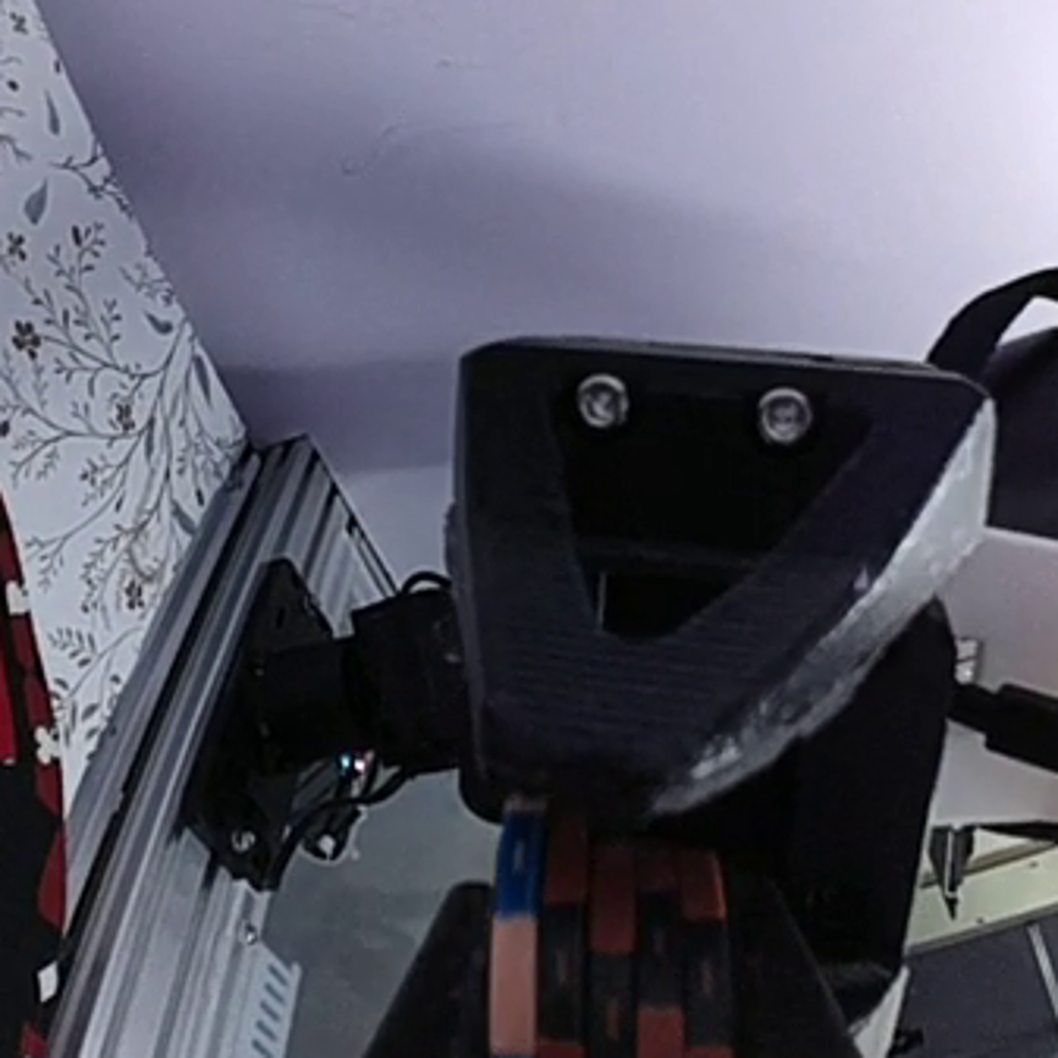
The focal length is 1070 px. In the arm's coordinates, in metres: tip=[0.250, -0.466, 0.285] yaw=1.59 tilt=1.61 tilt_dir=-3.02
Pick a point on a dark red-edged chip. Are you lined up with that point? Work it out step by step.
Dark red-edged chip: at (701, 896)
Where the gripper would land if lowered straight down: left of the picture
Error right in the picture ≈ -0.015 m (measured parallel to the ground, though from here the point appears right of the landing spot)
Error up in the picture ≈ -0.014 m
Picture right, in the arm's axes = (cos(yaw), sin(yaw)) = (cos(1.59), sin(1.59)) = (-0.019, 1.000)
Picture up, in the arm's axes = (-sin(yaw), cos(yaw)) = (-1.000, -0.019)
Move = error right · picture right + error up · picture up = -0.015 · (-0.019, 1.000) + (-0.014) · (-1.000, -0.019) = (0.014, -0.015) m
Target = tip + move = (0.250, -0.466) + (0.014, -0.015) = (0.264, -0.481) m
Length of the move = √(0.014² + (-0.015)²) = 0.021 m
Lined up (within 0.02 m)? 0.021 ≥ 0.02, so no
